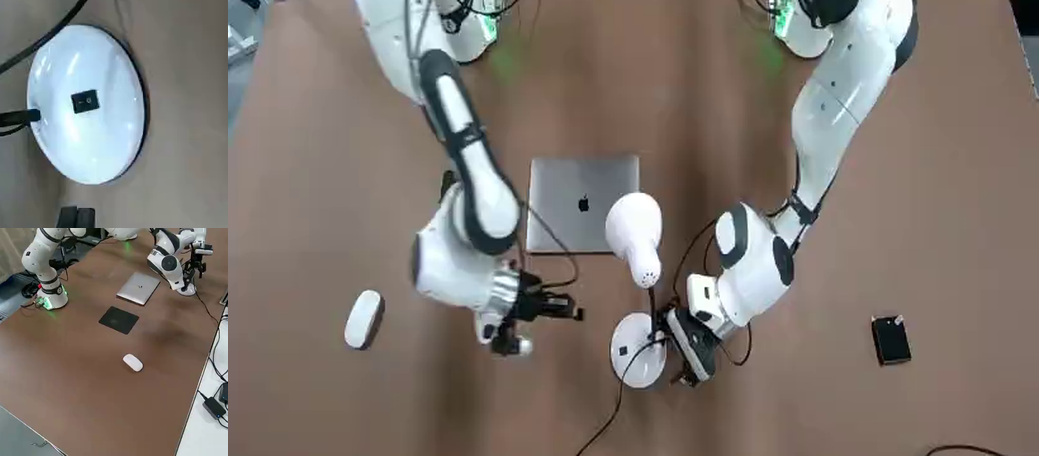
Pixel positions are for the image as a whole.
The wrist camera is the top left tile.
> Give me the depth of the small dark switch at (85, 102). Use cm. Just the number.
28.9
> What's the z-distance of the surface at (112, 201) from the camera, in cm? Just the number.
30.6
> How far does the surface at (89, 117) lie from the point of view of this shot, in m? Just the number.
0.293
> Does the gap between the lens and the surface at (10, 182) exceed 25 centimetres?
yes
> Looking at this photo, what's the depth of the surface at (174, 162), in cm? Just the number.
25.8
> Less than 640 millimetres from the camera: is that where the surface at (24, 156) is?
yes
